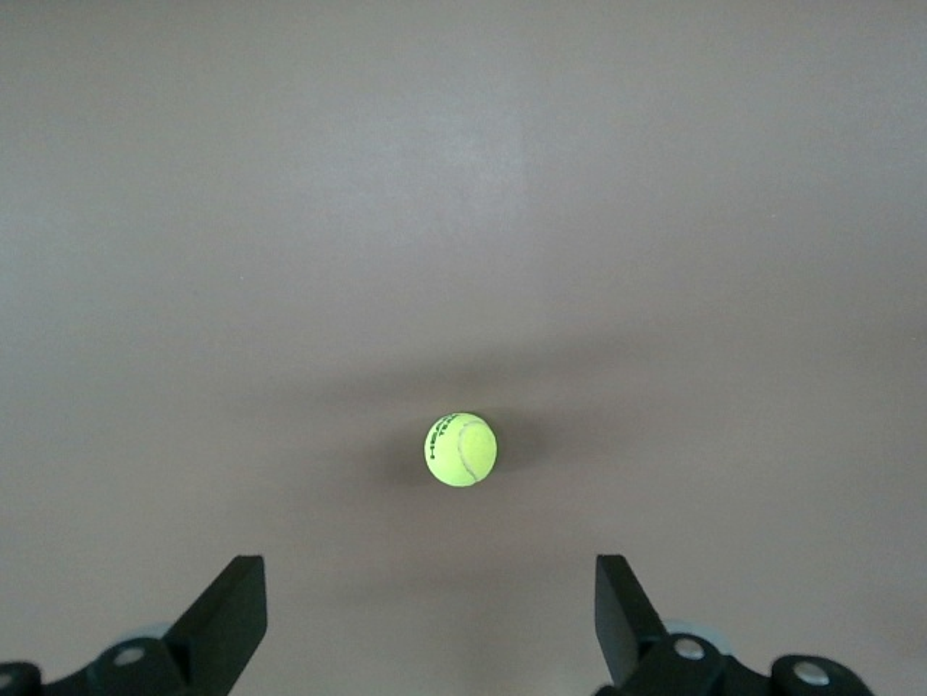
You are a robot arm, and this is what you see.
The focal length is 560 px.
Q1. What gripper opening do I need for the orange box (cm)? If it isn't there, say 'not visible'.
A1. not visible

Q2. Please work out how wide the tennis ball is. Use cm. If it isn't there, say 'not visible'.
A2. It's about 6.6 centimetres across.

